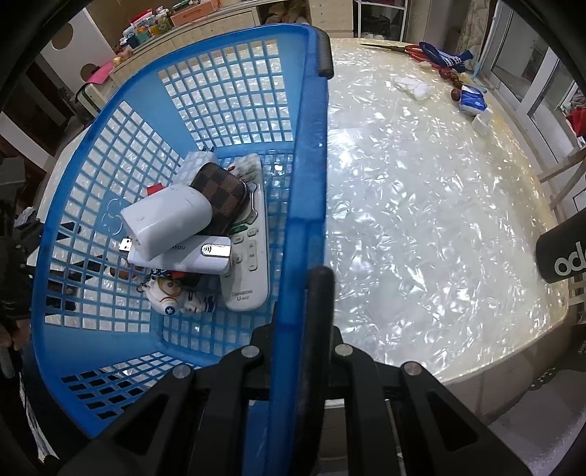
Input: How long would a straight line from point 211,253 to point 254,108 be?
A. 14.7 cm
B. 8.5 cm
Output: A
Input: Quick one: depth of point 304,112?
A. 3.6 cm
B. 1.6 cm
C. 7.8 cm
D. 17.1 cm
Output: C
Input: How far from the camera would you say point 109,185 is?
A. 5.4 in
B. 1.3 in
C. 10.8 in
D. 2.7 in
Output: A
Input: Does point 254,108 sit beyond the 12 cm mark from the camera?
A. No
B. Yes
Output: B
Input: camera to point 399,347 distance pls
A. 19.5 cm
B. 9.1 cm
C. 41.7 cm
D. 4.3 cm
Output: A
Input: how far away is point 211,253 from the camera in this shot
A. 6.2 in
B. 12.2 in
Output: A
